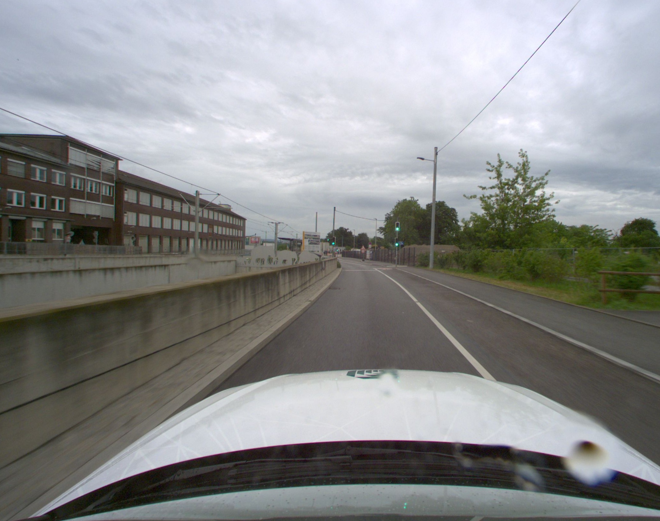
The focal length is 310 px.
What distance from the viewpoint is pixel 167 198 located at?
77496 mm

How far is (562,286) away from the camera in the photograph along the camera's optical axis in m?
11.6

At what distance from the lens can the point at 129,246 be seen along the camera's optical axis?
66298mm

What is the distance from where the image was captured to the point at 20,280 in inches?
470

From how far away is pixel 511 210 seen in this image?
102 ft

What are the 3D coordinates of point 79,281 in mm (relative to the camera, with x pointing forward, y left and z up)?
(14167, 10101, -823)

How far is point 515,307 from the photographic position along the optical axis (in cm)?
762

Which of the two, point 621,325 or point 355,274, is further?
point 355,274

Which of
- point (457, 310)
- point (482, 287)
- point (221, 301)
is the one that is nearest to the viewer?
point (221, 301)

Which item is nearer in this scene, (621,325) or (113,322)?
(113,322)

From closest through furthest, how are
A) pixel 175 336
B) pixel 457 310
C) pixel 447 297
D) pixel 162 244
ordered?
pixel 175 336
pixel 457 310
pixel 447 297
pixel 162 244

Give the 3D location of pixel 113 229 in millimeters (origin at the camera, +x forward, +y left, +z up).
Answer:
(62717, 39264, 5746)

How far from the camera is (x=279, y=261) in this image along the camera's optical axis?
29788 millimetres

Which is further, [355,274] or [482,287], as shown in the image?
[355,274]

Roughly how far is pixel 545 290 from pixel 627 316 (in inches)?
207

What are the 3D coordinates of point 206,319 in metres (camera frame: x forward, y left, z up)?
(4.82, 1.75, -0.85)

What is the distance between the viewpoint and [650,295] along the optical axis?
8.89 m

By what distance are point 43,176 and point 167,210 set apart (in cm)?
2911

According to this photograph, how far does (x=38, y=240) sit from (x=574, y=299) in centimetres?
6220

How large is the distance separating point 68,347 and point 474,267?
22.4 m

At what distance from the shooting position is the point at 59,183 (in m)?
51.9

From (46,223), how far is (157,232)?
25013mm

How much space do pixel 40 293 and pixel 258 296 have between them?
34.3ft
